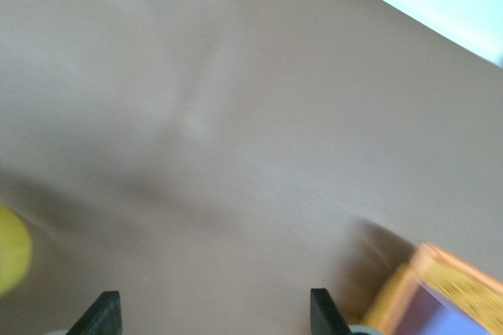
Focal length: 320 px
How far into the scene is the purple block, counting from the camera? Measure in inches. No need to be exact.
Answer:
12 inches
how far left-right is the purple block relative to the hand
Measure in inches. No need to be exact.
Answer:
right by 8 inches
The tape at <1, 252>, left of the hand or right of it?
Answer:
left
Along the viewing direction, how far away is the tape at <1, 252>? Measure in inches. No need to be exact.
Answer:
11 inches
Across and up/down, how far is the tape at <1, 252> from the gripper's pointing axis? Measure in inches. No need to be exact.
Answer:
left by 8 inches, down by 1 inch
